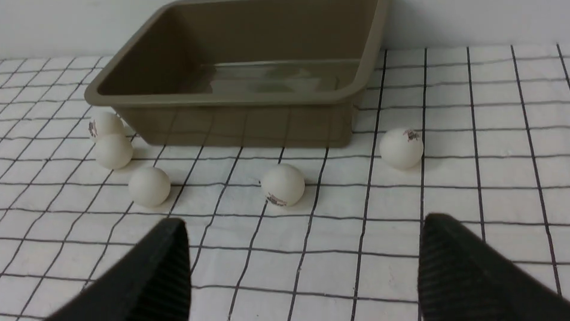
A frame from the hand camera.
Find the depth of the plain ball seen at [402, 148].
A: 481 mm
B: 1045 mm
=> A
How wide must the gripper open to fit around the plain ball seen at [402, 148]?
A: 21 mm
B: 6 mm
C: 39 mm
D: 12 mm
=> C
